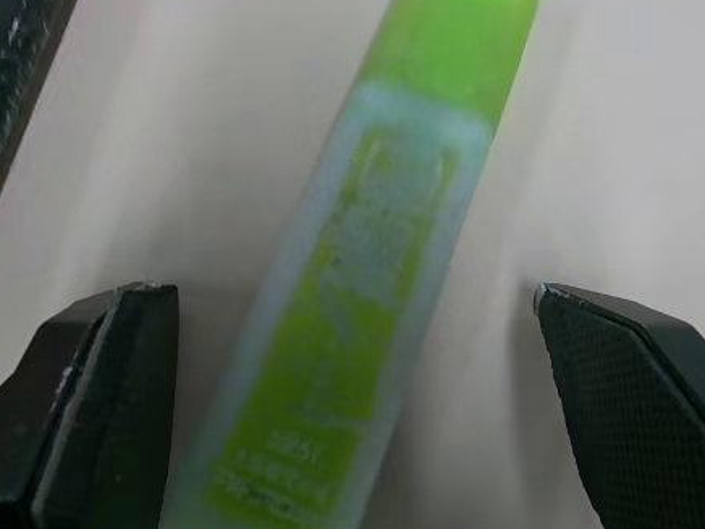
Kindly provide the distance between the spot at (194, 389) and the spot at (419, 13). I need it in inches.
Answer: Around 2.8 in, point to point.
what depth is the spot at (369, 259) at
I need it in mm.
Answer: That's 92 mm.
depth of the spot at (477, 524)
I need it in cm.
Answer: About 9.4 cm from the camera.
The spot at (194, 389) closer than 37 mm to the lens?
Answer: no
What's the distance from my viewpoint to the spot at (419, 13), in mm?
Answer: Somewhere near 106 mm.
